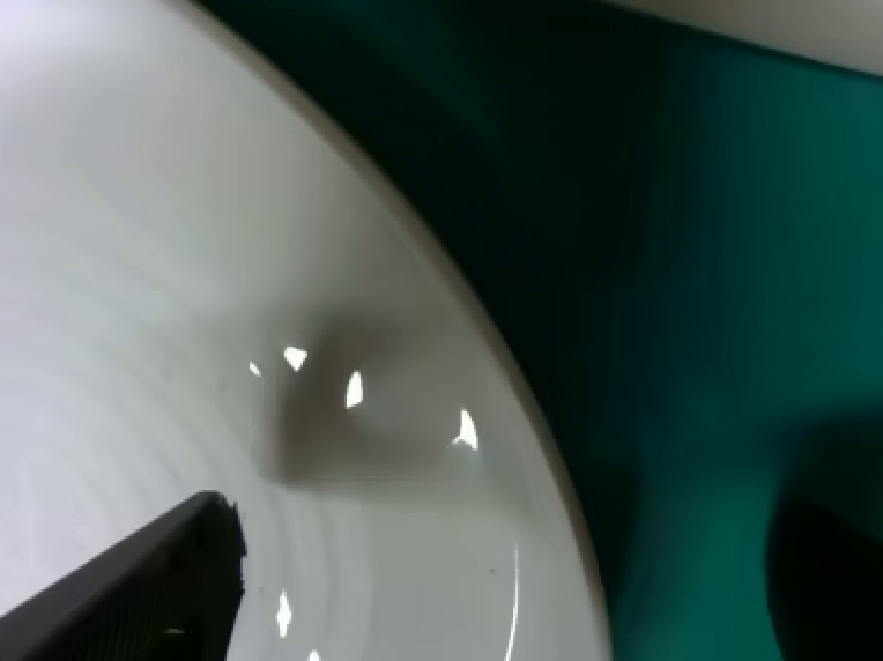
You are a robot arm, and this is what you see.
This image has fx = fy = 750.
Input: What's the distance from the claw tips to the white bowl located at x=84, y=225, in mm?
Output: 68
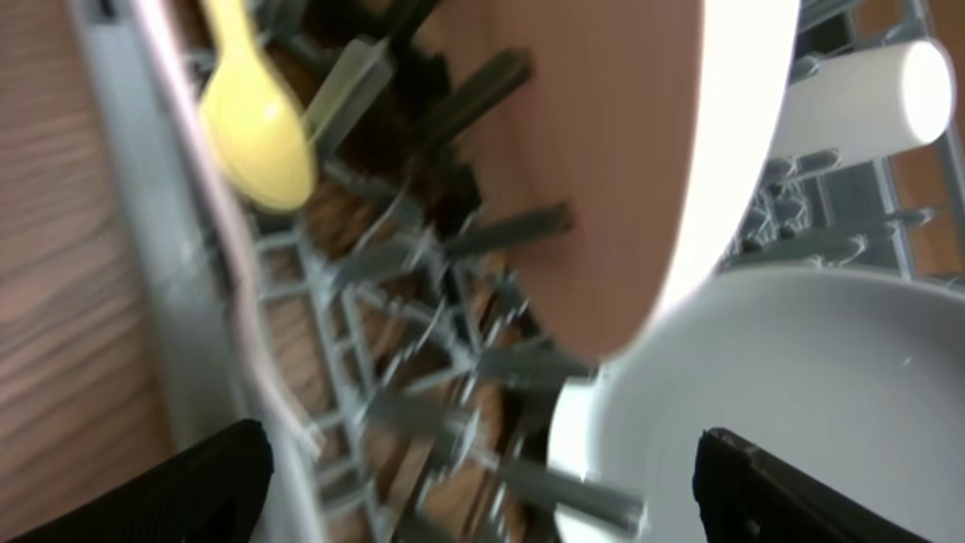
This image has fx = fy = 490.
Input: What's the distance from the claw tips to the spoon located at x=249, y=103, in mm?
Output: 131
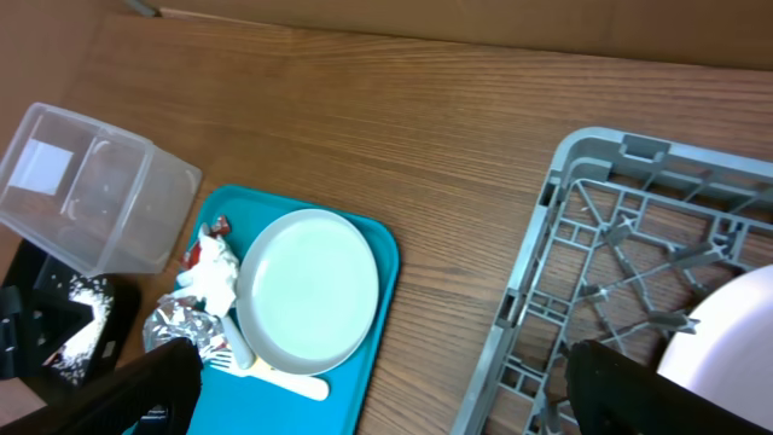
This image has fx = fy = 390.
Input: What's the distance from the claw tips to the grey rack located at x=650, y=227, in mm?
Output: 348
